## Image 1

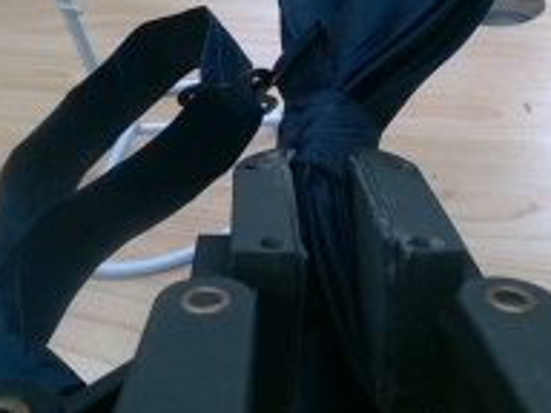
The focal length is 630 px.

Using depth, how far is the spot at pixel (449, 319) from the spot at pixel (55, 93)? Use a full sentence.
Taking depth into account, the spot at pixel (449, 319) and the spot at pixel (55, 93) are 35.0 cm apart.
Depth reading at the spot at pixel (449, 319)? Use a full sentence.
The camera sees the spot at pixel (449, 319) at a depth of 7.2 cm.
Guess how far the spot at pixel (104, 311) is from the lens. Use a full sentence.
The camera depth at the spot at pixel (104, 311) is 24.7 cm.
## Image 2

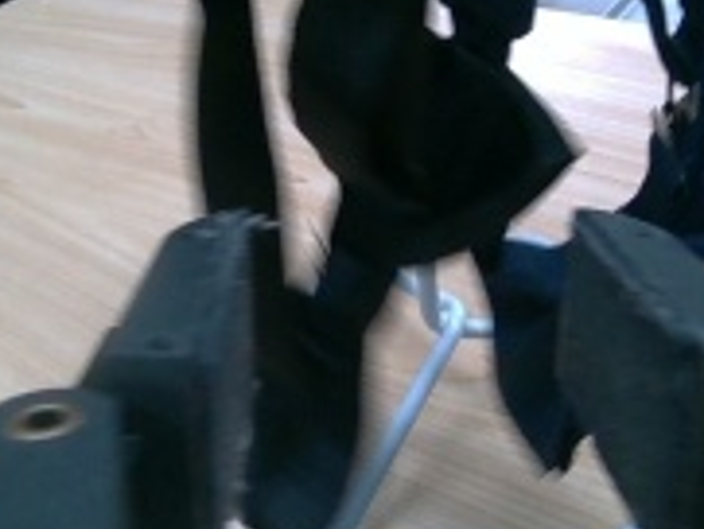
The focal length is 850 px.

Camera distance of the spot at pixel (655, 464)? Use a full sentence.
The picture puts the spot at pixel (655, 464) at a depth of 8.1 cm.
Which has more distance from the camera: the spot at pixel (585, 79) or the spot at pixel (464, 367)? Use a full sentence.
As for the spot at pixel (464, 367) and the spot at pixel (585, 79), the farther away is the spot at pixel (585, 79).
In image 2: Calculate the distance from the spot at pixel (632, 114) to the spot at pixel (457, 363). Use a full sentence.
The estimated distance from the spot at pixel (457, 363) to the spot at pixel (632, 114) is 16.1 cm.
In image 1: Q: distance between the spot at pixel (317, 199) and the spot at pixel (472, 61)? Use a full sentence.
Between the spot at pixel (317, 199) and the spot at pixel (472, 61), the distance is 26.1 cm.
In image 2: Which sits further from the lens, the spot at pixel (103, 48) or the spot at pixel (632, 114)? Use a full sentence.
Out of the spot at pixel (632, 114) and the spot at pixel (103, 48), the one further from the camera is the spot at pixel (103, 48).
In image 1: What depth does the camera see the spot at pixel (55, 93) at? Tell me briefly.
The depth of the spot at pixel (55, 93) is 37.6 cm.
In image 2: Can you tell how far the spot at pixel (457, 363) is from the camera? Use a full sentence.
The camera depth at the spot at pixel (457, 363) is 26.8 cm.
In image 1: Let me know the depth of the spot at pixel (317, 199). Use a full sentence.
The distance from the camera to the spot at pixel (317, 199) is 9.2 cm.
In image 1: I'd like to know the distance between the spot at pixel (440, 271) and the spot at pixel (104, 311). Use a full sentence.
The 3D distance between the spot at pixel (440, 271) and the spot at pixel (104, 311) comes to 19.8 cm.
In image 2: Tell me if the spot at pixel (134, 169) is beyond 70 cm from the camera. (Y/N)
N
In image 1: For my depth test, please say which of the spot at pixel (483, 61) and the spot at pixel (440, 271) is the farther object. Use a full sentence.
Out of the spot at pixel (483, 61) and the spot at pixel (440, 271), the one further from the camera is the spot at pixel (483, 61).
